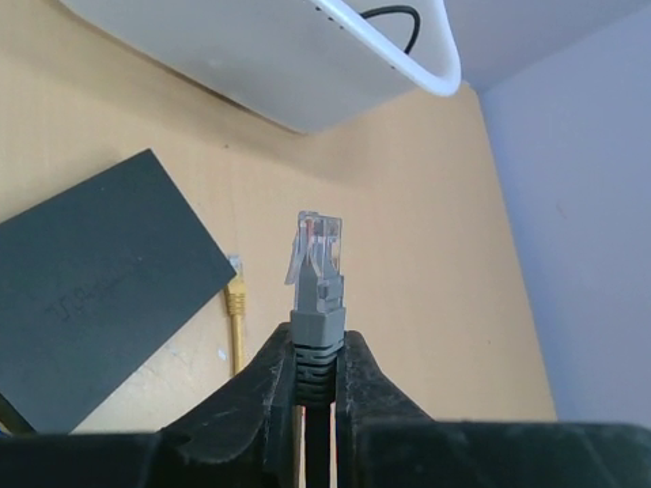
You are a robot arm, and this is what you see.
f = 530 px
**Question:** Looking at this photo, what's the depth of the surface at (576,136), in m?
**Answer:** From the lens, the surface at (576,136) is about 0.845m away.

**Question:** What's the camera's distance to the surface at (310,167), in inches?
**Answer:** The distance between the lens and the surface at (310,167) is 19.7in.

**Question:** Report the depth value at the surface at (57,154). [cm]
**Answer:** In this image, the depth of the surface at (57,154) is roughly 31.6cm.

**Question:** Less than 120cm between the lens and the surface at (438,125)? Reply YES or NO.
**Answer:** YES

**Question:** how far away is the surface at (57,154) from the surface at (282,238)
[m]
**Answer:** The 3D distance between the surface at (282,238) and the surface at (57,154) comes to 0.179m.

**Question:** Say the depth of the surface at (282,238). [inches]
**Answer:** The surface at (282,238) is at a depth of 17.3in.

